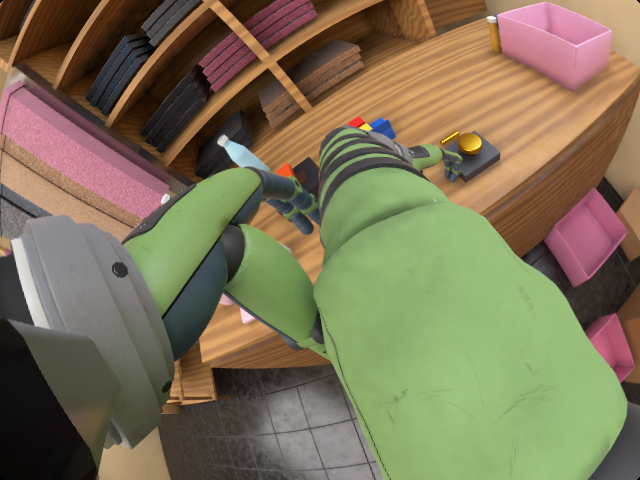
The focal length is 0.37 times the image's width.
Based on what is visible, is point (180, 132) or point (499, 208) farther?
point (180, 132)

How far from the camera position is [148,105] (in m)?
0.935

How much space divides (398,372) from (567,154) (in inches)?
27.08

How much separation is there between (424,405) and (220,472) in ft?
8.221

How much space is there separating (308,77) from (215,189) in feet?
3.423

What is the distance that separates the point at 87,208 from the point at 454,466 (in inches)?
49.65

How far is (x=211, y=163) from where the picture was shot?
1058 mm

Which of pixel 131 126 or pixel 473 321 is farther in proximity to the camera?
pixel 131 126

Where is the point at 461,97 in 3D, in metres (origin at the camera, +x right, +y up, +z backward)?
(0.405, 0.408, -0.518)

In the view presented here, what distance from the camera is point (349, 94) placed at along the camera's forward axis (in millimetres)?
782

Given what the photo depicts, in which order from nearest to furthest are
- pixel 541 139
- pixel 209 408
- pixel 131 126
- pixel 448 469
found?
pixel 448 469 → pixel 541 139 → pixel 131 126 → pixel 209 408

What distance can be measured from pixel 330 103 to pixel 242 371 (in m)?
1.826

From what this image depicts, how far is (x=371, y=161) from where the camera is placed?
128 millimetres

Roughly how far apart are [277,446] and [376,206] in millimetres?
1816

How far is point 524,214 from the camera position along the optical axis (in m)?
0.472

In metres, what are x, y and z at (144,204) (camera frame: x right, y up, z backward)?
(-0.719, 0.145, -0.793)

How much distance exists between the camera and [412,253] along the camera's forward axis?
6.1cm

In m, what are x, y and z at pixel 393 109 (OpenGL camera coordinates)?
(0.224, 0.398, -0.633)

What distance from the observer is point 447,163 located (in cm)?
42.5

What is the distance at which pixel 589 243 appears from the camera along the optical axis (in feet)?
2.296

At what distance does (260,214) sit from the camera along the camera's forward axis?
0.753 meters

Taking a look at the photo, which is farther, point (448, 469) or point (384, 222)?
point (384, 222)

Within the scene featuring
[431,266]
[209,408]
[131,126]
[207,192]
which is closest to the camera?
[431,266]
